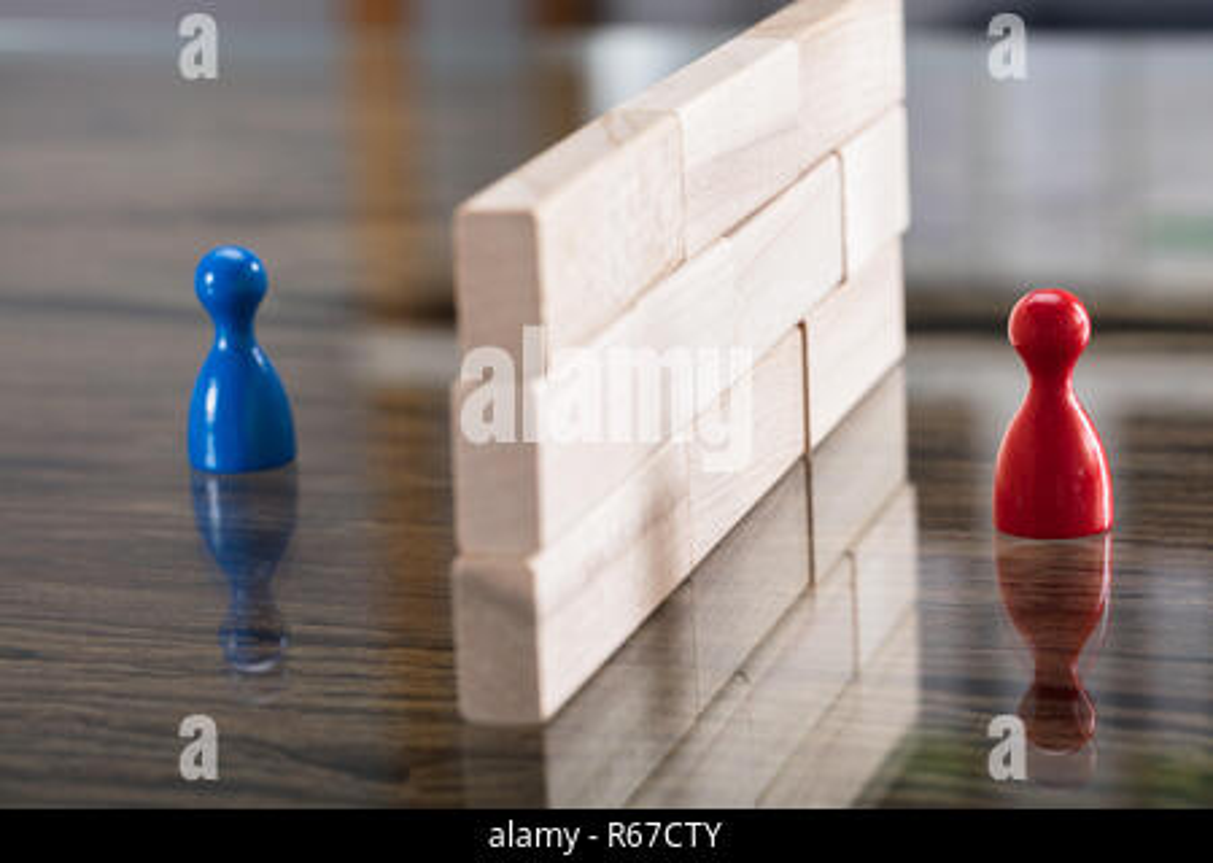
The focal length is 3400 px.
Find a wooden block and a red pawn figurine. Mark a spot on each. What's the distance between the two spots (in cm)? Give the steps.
Wooden block: pixel (669, 330), depth ≈ 38.1 cm
Red pawn figurine: pixel (1052, 432), depth ≈ 40.7 cm
Difference in the image plane ≈ 4.8 cm
Depth difference = 40.7 - 38.1 = 2.6 cm
Distance = √(difference in the image plane² + depth difference²) = √(4.8² + 2.6²) = 5.5 cm
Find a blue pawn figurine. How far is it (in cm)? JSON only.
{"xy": [235, 376], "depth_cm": 44.5}
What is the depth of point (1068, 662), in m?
0.367
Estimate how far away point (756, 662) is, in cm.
37.1
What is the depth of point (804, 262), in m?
0.435
